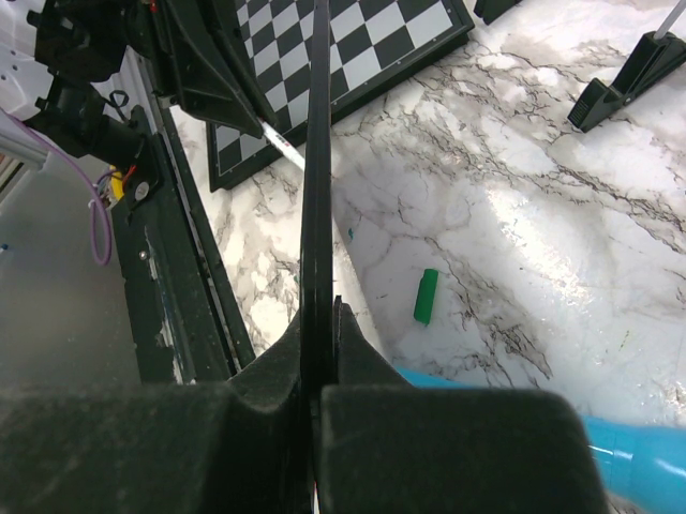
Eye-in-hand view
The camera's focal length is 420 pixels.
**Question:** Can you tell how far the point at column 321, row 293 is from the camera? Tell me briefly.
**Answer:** The camera is separated from the point at column 321, row 293 by 9.1 centimeters.

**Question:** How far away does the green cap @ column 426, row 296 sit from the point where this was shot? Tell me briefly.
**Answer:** From the lens, the green cap @ column 426, row 296 is about 32.1 centimeters away.

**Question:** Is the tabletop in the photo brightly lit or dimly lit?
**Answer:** brightly lit

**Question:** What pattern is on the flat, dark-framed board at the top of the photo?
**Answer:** black and white checks

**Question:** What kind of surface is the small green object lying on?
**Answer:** a marble-look tabletop

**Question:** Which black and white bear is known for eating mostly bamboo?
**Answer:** the giant panda

